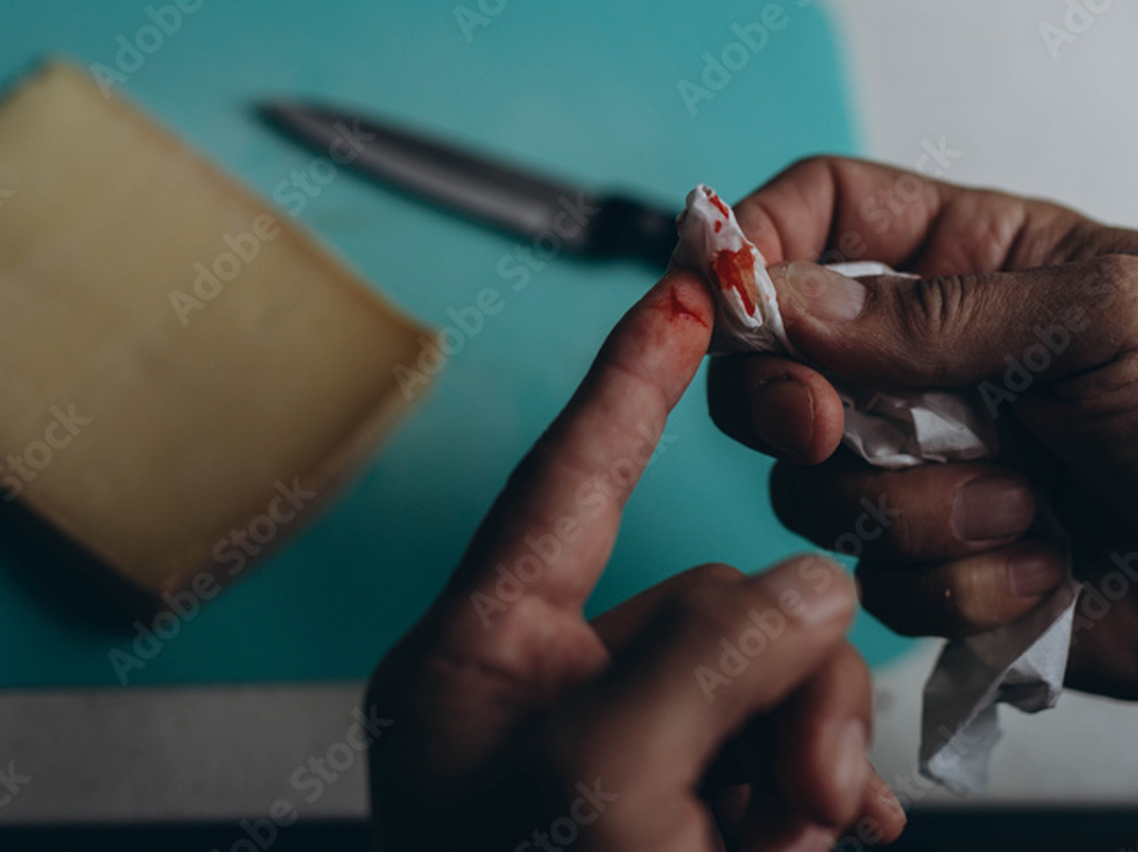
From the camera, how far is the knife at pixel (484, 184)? 38.0 centimeters
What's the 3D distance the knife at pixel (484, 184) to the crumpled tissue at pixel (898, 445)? 14.0 centimeters
